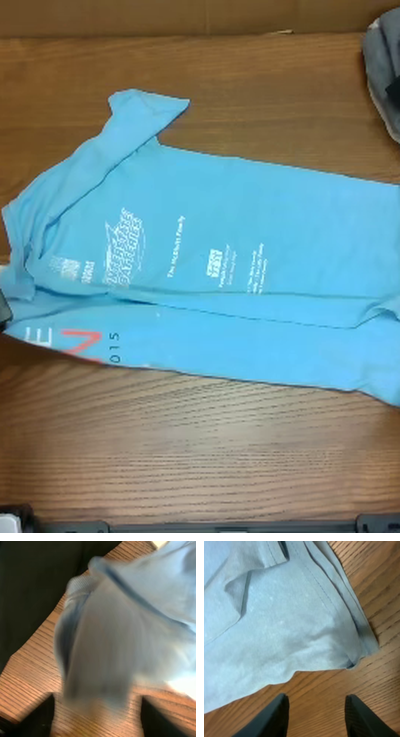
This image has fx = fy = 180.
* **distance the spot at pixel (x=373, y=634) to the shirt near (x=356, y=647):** 0.8 in.
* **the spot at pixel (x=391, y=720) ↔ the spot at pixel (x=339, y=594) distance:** 6.6 in.
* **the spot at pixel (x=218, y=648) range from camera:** 9.0 in.
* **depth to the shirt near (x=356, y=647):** 6.4 in.
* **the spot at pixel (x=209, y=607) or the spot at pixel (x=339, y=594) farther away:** The spot at pixel (x=209, y=607).
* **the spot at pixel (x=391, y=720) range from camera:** 8.1 in.
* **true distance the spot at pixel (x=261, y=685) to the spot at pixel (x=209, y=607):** 4.3 in.
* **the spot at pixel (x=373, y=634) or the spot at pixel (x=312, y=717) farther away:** The spot at pixel (x=312, y=717).
